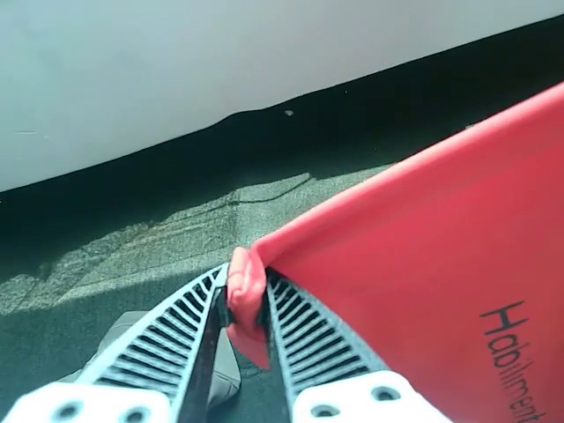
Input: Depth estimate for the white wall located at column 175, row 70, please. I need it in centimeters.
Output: about 52 centimeters
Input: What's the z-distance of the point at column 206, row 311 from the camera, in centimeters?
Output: about 11 centimeters
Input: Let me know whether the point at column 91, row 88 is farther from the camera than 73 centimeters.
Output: no
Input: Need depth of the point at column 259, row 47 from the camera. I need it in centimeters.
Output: about 49 centimeters
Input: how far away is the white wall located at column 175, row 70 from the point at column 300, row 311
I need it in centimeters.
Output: about 48 centimeters
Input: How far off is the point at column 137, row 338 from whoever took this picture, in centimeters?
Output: about 9 centimeters
